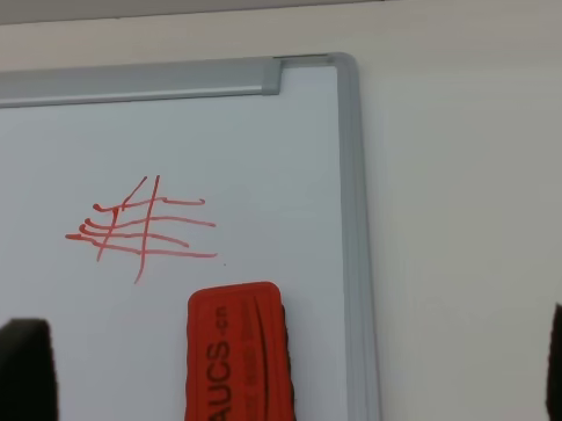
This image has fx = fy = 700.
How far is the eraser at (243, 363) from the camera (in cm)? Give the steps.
Actual span ≈ 5.8 cm
Endpoints: (187, 363), (289, 363)
Span in the image = 289 − 187 = 102 px
Depth = focal length × actual span / span in the image = 700 × 5.8 / 102 = 39.8 cm
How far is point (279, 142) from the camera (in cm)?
55.3
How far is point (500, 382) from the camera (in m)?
0.395
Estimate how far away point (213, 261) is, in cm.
47.6
